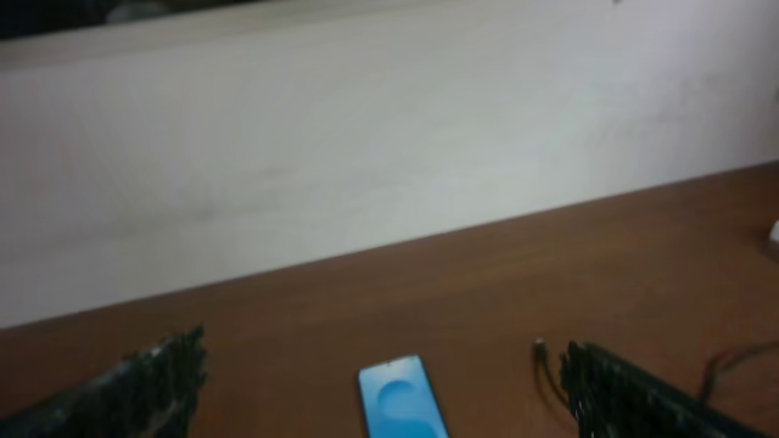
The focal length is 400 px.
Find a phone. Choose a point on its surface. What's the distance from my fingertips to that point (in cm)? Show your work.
Where the fingertips would meet: at (386, 359), depth ≈ 9.5 cm
Phone: at (398, 400), depth ≈ 41.7 cm
Forward = object depth - fingertip depth = 41.7 - 9.5 = 32.2 cm
Right of the fingertips ≈ 0.9 cm
Down from the fingertips ≈ 15.8 cm
Straight-line distance = √(forward² + right² + down²) = √(32.2² + 0.9² + 15.8²) = 35.9 cm
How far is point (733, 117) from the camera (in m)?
0.692
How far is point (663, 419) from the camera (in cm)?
6.6
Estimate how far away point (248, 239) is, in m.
0.631
